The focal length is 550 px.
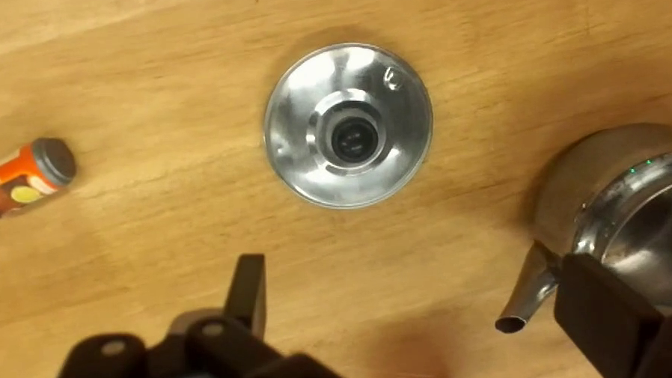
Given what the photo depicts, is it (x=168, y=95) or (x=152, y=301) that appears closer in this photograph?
(x=168, y=95)

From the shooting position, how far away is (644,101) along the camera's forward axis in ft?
1.10

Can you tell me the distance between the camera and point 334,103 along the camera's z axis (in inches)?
11.70

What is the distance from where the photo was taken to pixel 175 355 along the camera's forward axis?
0.361 feet

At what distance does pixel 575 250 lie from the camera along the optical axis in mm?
298

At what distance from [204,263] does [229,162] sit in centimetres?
7.1

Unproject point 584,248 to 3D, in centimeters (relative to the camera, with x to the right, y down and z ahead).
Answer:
(13.2, 3.2, 29.5)

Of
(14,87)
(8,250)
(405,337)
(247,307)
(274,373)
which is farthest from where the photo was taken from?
(405,337)

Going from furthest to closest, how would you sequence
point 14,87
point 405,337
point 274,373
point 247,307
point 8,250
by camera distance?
point 405,337
point 8,250
point 14,87
point 247,307
point 274,373

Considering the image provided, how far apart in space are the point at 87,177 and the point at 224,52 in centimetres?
10.8

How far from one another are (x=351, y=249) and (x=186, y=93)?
139 millimetres

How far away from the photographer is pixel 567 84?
325 mm

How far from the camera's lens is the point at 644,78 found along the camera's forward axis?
0.33 meters

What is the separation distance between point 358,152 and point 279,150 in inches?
1.81

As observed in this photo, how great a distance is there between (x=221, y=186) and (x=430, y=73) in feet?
0.45

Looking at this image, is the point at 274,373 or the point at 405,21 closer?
the point at 274,373

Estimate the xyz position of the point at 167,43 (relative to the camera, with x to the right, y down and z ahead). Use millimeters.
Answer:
(-89, -76, 290)

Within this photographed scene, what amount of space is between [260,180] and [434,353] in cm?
18.1

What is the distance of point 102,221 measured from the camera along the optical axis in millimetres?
324

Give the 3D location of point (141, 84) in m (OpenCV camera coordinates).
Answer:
(-0.105, -0.056, 0.297)

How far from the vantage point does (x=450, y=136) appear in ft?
1.08

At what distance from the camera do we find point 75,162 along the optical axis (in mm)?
305

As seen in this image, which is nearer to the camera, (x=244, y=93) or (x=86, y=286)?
(x=244, y=93)
